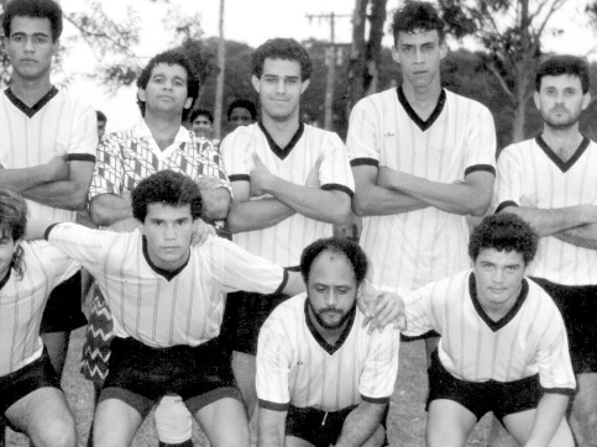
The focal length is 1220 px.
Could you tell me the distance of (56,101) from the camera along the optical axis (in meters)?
5.01

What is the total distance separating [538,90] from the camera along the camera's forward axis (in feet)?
16.7

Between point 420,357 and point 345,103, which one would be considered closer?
point 420,357

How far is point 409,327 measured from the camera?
15.5 ft

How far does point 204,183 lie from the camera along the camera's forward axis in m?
4.75

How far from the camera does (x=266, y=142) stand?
16.5ft

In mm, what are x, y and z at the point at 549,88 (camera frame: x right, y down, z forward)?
(984, -534, 4975)

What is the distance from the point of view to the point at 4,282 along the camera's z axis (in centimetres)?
451

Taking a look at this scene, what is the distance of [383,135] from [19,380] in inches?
70.8

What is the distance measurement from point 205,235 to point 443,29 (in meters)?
1.39

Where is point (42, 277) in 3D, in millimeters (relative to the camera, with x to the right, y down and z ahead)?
(-974, 205, 4587)

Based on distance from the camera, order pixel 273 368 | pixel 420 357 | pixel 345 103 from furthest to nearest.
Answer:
pixel 345 103 → pixel 420 357 → pixel 273 368

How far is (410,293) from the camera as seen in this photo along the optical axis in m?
4.78

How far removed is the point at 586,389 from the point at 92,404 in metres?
3.95

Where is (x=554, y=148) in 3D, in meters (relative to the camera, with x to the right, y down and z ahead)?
(1.02, -0.30, 5.07)

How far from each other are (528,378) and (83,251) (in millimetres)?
1752

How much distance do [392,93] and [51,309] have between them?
66.2 inches

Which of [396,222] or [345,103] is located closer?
[396,222]

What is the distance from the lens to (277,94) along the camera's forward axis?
4895 millimetres

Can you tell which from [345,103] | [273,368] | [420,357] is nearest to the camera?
[273,368]

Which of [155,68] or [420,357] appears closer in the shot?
[155,68]

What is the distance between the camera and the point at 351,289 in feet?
14.8

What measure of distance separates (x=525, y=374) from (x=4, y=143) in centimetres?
225
